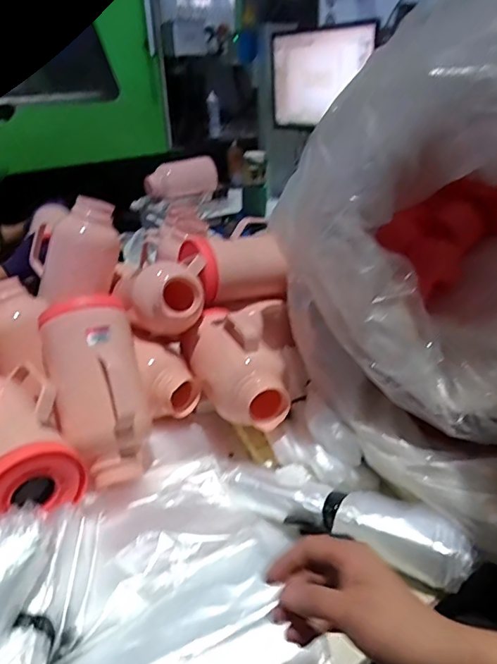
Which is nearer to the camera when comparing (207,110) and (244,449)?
(244,449)

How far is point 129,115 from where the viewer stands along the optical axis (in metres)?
1.99

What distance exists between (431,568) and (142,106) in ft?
6.42

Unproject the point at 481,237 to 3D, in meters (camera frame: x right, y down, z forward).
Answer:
(0.387, -0.157, 0.808)

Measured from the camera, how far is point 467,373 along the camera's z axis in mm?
610

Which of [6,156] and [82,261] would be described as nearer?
[82,261]

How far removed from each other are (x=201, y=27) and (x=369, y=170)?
1377 millimetres

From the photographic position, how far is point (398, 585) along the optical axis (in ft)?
1.18

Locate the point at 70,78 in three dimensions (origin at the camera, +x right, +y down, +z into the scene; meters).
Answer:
(-0.675, -0.962, 1.852)

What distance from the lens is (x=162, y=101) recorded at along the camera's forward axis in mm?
2014

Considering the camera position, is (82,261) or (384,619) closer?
(384,619)

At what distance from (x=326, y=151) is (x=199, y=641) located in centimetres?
56.0

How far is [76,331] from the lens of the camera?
68.3cm

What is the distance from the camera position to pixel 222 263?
136.7cm

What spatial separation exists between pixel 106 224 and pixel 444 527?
2.460 feet

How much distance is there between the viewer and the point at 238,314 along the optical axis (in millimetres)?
780

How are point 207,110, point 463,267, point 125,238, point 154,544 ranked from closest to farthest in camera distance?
point 154,544 → point 463,267 → point 125,238 → point 207,110

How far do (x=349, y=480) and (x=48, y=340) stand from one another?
1.570 ft

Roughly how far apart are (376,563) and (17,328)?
641mm

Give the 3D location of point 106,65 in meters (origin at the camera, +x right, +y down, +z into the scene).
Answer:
(-0.543, -1.020, 1.867)

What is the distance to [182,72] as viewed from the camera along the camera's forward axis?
2.11m

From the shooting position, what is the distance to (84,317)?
69.4cm

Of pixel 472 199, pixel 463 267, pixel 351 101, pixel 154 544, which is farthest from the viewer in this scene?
pixel 463 267
